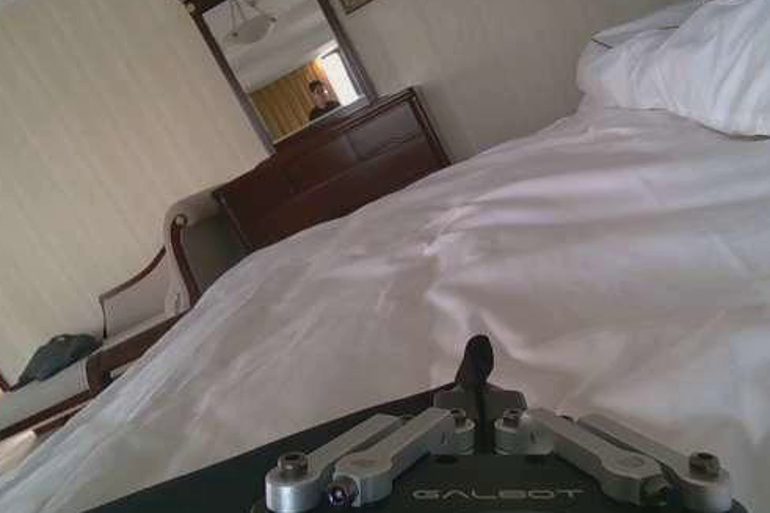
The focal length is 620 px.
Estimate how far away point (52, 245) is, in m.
3.718
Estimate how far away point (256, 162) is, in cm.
355.0
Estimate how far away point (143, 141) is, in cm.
353.4
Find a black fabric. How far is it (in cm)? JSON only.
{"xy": [68, 349], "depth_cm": 341.9}
